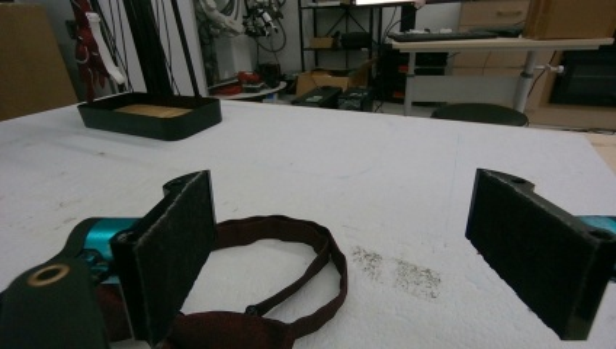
How far is the strap seen at (291, 237) from me, looking through this camera?
A) 14 cm B) 31 cm C) 21 cm
C) 21 cm
What's the distance from my viewpoint to point (378, 38)?
A) 595 cm B) 2369 cm C) 1188 cm D) 298 cm
D) 298 cm
Looking at this photo, what's the depth of point (378, 314)?
A) 63 cm B) 31 cm C) 15 cm
C) 15 cm
From the camera, how far is point (589, 25)?
A) 114 cm B) 216 cm
A) 114 cm
Looking at this photo, what's the depth of point (532, 38)?
A) 123 cm B) 79 cm
A) 123 cm
Depth of point (422, 282) from the viewer?
A) 36 cm B) 17 cm C) 8 cm
B) 17 cm
Distance of point (532, 38) relative to the strap seen at (291, 237)?
A) 610 cm B) 148 cm C) 300 cm D) 73 cm
B) 148 cm
